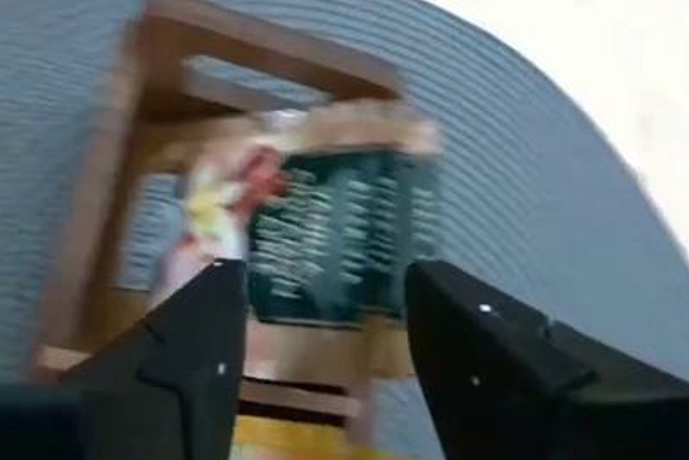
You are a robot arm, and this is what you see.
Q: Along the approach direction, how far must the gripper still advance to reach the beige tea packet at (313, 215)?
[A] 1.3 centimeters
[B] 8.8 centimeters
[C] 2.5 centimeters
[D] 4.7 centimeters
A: [C]
